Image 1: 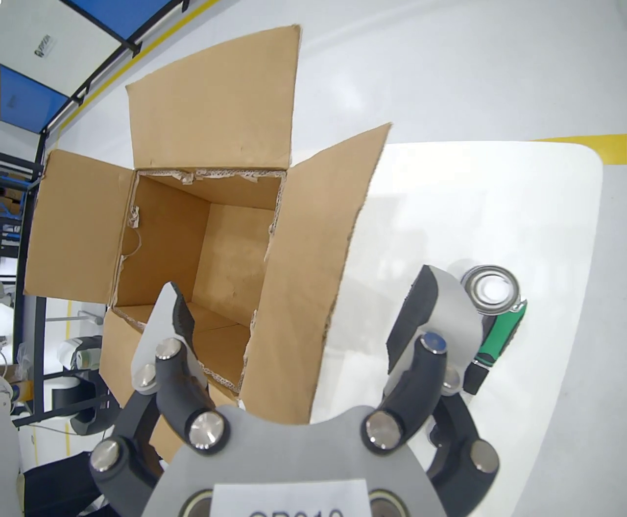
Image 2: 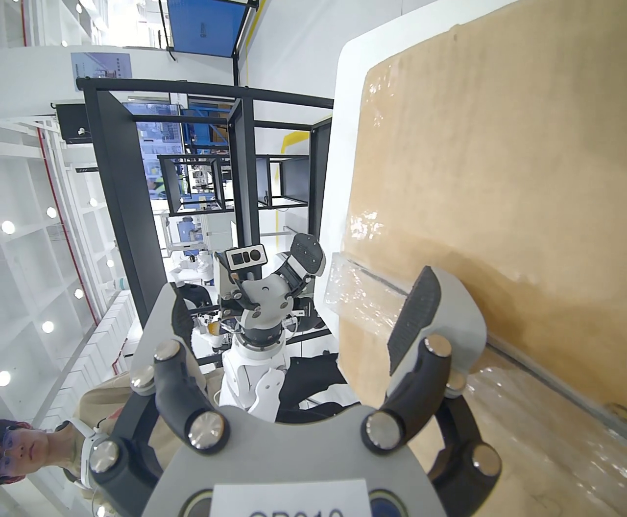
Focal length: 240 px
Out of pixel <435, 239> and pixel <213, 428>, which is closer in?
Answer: pixel <213, 428>
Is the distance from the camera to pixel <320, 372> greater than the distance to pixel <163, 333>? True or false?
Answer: true
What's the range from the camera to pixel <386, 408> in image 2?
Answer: about 6.2cm
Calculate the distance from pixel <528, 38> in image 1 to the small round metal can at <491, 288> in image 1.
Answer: about 116.3cm
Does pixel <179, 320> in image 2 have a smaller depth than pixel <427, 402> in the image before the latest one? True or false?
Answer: false
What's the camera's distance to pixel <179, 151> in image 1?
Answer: about 30.2cm
